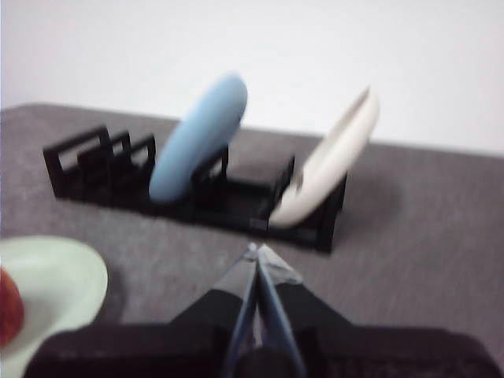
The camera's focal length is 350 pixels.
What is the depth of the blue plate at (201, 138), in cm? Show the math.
Physical size ≈ 16.9 cm
Edges: (150, 196), (245, 85)
Apparent size = √((245 - 150)² + (196 - 85)²) = 146 px
Depth = focal length · physical size / apparent size = 350 · 16.9 / 146 = 40.5 cm
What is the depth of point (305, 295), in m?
0.09
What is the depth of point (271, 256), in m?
0.12
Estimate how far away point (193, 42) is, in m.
0.77
